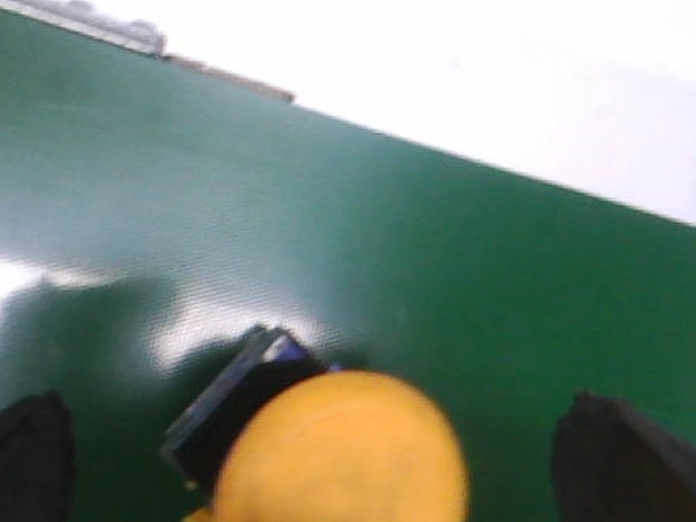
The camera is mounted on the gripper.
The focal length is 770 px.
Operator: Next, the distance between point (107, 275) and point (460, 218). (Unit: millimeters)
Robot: ~87 millimeters
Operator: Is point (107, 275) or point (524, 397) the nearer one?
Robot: Should be point (107, 275).
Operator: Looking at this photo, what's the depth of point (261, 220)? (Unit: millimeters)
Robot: Somewhere near 183 millimeters.
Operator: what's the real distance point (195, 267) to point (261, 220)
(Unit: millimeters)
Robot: My estimate is 19 millimeters.
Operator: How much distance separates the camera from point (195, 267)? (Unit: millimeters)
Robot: Around 178 millimeters.
